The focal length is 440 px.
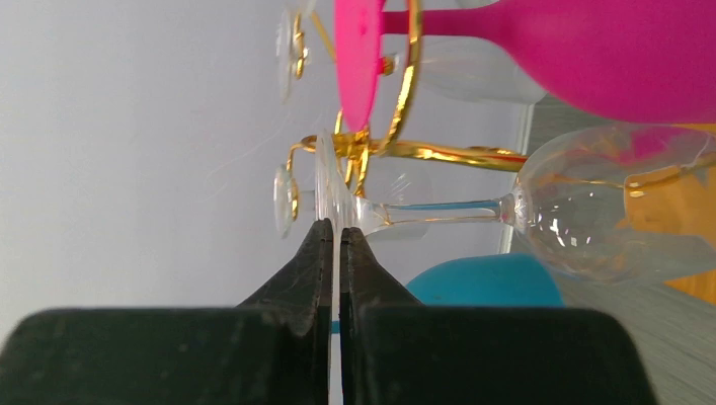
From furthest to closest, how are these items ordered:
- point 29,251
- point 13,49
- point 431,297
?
point 29,251, point 13,49, point 431,297

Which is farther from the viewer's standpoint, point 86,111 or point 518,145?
point 518,145

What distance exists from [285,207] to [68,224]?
336 millimetres

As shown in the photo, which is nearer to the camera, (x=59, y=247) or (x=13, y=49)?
(x=13, y=49)

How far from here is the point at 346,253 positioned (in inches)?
4.50

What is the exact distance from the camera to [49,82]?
0.459 meters

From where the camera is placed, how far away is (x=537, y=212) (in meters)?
0.169

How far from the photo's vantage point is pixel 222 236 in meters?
0.558

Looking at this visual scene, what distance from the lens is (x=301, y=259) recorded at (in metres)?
0.110

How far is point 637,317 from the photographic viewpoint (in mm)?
423

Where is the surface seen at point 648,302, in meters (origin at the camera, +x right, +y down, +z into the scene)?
(0.268, 0.092, 0.411)

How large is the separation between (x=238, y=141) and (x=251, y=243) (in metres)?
0.134

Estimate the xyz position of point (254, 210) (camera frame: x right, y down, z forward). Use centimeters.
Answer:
(-13.4, 0.9, 56.3)

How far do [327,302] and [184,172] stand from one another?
490 mm

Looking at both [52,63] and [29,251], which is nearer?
[52,63]

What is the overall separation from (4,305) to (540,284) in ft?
1.877

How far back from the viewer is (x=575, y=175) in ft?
0.546

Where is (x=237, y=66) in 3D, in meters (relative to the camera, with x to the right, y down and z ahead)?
(-0.145, -0.164, 0.517)

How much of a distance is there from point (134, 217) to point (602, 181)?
19.96 inches

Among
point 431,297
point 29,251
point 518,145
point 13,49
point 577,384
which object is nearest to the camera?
point 577,384

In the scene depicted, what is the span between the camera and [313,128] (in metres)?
0.563

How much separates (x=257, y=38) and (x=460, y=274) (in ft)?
1.263

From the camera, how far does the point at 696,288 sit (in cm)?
35.1
